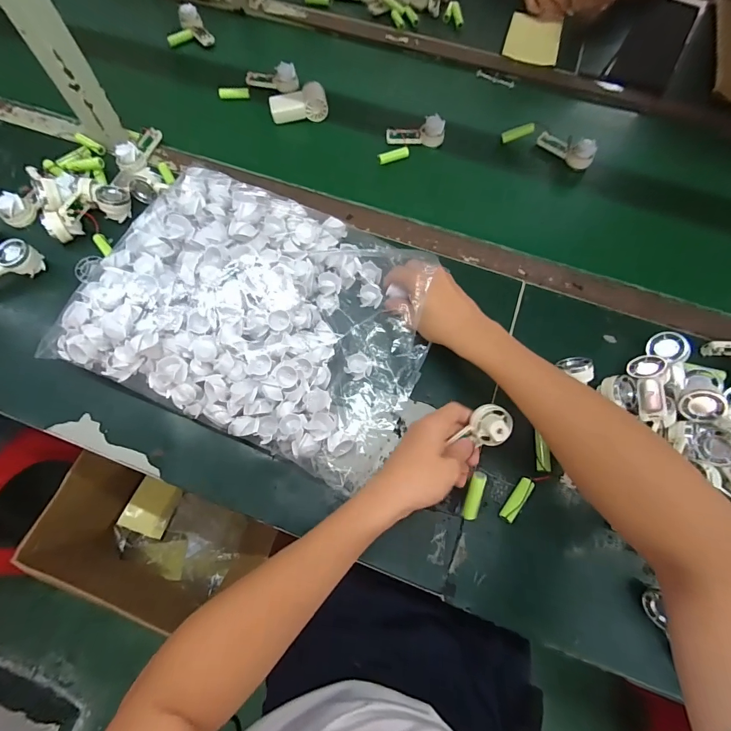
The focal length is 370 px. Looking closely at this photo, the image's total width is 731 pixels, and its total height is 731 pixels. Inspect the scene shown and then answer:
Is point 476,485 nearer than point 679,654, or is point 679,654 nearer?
point 679,654

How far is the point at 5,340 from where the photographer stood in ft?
1.530

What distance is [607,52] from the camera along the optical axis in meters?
0.692

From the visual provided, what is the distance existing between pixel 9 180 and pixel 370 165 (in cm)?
57.6

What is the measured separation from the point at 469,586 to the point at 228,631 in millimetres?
228

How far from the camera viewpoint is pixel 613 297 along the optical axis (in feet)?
1.741

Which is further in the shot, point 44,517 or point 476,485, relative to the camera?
point 44,517

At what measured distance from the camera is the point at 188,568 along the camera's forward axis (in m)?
0.851

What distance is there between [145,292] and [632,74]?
2.920 feet

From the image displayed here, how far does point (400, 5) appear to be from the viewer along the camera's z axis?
717 millimetres

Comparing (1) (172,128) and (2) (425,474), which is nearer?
(2) (425,474)

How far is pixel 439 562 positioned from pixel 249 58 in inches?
35.08

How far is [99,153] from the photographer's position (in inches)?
22.35

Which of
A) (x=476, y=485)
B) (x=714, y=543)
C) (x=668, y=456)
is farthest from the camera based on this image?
(x=476, y=485)

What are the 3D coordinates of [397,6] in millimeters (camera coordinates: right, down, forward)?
(61, -685, 713)

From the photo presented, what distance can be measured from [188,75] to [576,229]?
0.750 meters

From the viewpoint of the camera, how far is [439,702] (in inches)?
15.92

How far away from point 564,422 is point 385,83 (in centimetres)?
69.8

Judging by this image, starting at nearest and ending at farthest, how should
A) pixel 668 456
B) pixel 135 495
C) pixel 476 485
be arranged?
pixel 668 456
pixel 476 485
pixel 135 495

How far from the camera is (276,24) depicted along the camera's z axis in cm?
72.2

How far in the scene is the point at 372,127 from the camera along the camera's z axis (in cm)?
68.7

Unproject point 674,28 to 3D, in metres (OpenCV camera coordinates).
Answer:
(0.600, -0.654, 0.726)

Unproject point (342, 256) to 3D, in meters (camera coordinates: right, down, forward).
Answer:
(-0.029, -0.139, 0.476)
